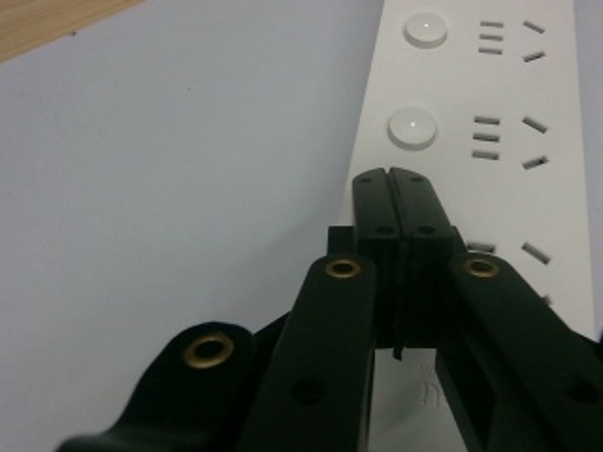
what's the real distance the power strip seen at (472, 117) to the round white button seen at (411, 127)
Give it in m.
0.019 meters
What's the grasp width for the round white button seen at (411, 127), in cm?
1.4 centimeters
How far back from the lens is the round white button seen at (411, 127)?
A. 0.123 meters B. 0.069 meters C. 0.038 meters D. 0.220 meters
A
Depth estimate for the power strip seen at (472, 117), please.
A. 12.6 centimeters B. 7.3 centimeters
A
